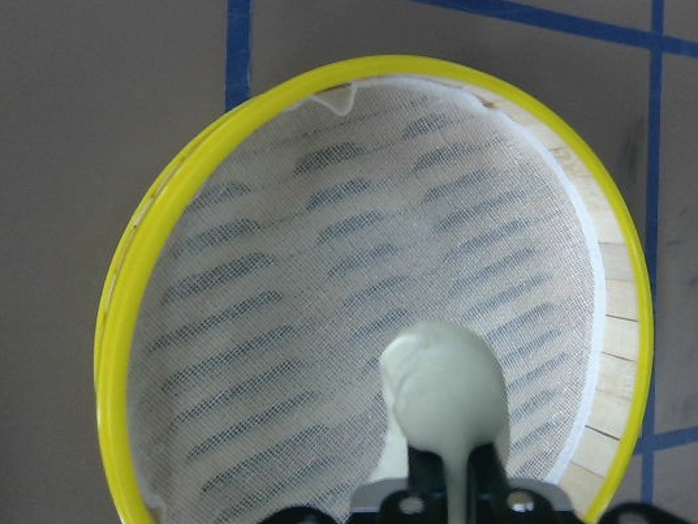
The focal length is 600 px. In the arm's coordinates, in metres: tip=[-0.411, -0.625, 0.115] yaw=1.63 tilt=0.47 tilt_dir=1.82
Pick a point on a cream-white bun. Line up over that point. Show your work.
Cream-white bun: pixel (440, 395)
Where the gripper would land: (323, 373)
Gap right in the picture: about -0.006 m (measured in the arm's xy plane; from this camera angle, the point appears right of the landing spot)
Gap up in the picture: about 0.018 m (measured in the arm's xy plane; from this camera angle, the point appears below the landing spot)
Picture right, in the arm's axes = (cos(yaw), sin(yaw)) = (cos(1.63), sin(1.63)) = (-0.059, 0.998)
Picture up, in the arm's axes = (-sin(yaw), cos(yaw)) = (-0.998, -0.059)
Move = gap right * picture right + gap up * picture up = -0.006 * (-0.059, 0.998) + 0.018 * (-0.998, -0.059) = (-0.018, -0.007) m
Goal = tip + move = (-0.411, -0.625) + (-0.018, -0.007) = (-0.429, -0.632) m
Distance to move = sqrt((-0.018)^2 + (-0.007)^2) = 0.019 m
Lined up before the move (within 0.02 m)? 0.019 < 0.02, so yes
